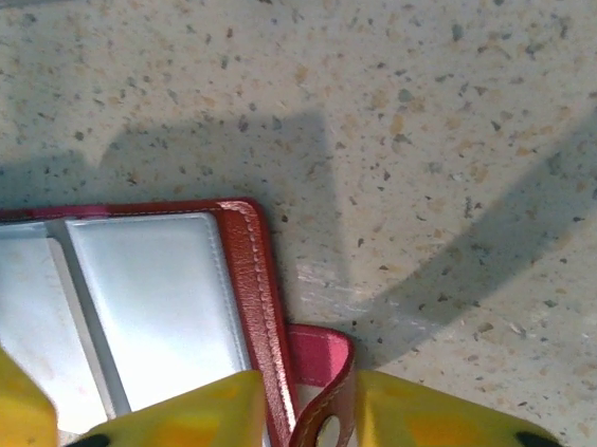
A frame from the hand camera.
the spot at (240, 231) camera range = 11.4 cm
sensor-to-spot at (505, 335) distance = 10.1 cm
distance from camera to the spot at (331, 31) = 9.6 cm
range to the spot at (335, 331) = 11.9 cm
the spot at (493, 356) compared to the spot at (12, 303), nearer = the spot at (493, 356)
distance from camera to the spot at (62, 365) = 16.6 cm
